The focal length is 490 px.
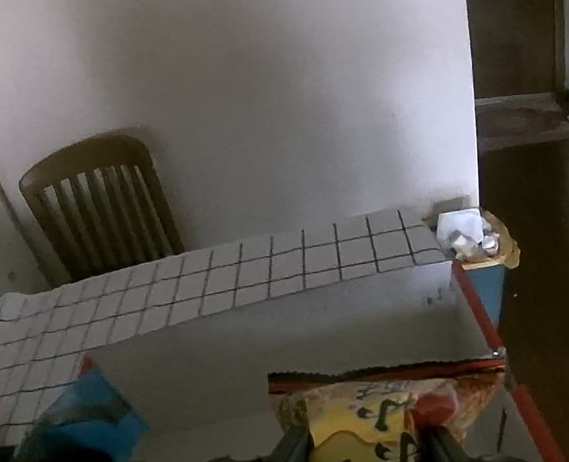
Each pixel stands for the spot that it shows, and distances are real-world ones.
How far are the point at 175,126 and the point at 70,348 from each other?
0.758m

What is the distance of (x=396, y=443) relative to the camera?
110mm

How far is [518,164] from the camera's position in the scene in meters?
2.036

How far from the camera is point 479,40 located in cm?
247.4

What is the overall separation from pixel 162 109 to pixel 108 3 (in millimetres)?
304

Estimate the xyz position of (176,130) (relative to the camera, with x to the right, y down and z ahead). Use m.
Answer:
(-0.270, -0.253, 1.181)

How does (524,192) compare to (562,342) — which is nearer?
(562,342)

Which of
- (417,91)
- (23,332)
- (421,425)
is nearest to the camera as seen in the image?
(421,425)

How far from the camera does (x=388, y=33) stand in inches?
41.44

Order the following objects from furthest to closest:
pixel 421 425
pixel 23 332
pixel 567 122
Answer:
pixel 567 122 > pixel 23 332 > pixel 421 425

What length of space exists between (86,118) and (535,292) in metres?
1.387

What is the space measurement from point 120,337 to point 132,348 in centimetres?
19.7

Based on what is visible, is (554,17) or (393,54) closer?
(393,54)

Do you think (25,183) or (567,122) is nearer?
(25,183)

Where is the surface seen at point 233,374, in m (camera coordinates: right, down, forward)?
(-0.040, 0.105, 0.352)

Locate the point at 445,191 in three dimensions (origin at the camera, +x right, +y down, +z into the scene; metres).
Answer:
(0.427, -0.115, 1.270)

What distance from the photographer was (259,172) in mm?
1241

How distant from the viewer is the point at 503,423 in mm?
239

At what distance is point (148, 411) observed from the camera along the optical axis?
365 mm

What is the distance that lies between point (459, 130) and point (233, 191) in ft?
1.961

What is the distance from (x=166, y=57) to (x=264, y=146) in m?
0.333

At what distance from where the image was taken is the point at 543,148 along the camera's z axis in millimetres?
2122

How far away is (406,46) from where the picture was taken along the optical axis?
1068 mm
